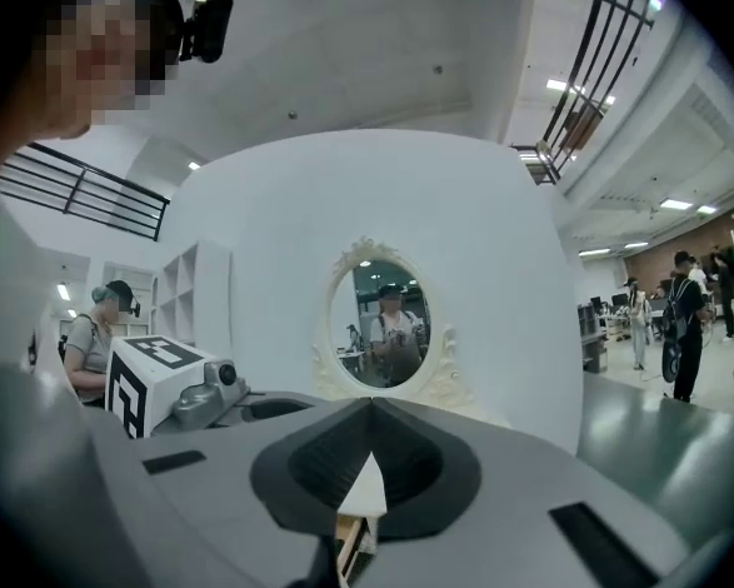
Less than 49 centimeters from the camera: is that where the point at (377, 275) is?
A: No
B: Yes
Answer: A
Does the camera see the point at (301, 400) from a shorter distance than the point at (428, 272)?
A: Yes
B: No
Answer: A
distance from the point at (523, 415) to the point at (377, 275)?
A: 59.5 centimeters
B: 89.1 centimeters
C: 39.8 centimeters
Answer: B
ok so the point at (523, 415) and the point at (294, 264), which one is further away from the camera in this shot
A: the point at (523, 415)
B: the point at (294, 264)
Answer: B
